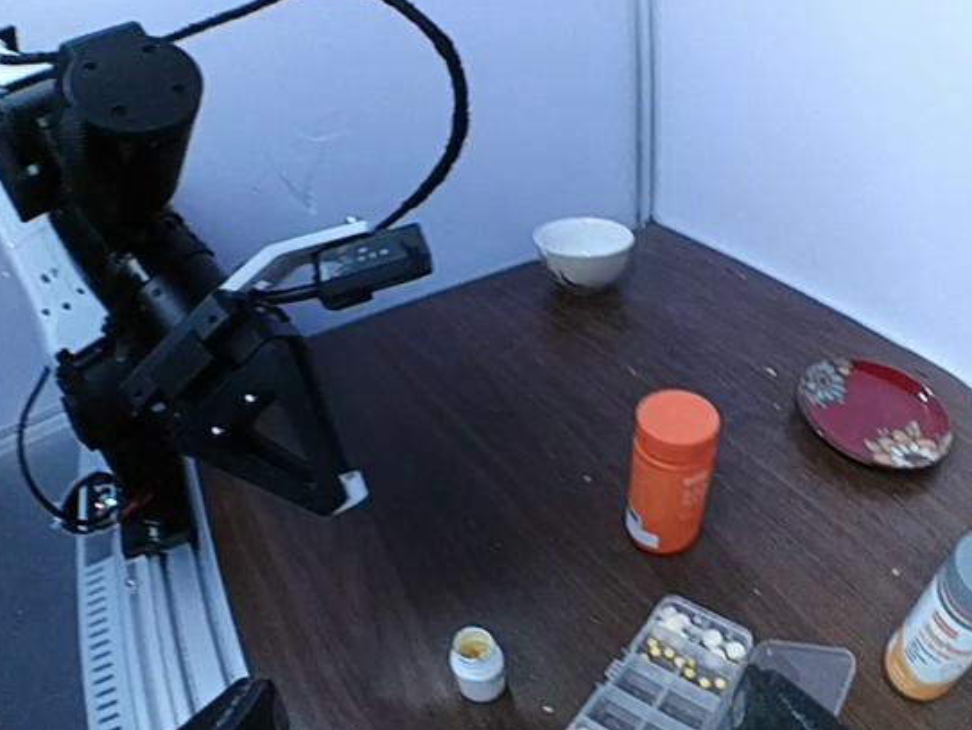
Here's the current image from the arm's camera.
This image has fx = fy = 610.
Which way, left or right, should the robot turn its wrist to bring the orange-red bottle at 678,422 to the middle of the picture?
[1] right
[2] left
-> 1
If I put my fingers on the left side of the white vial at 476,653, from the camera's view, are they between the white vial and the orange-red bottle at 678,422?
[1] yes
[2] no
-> 2
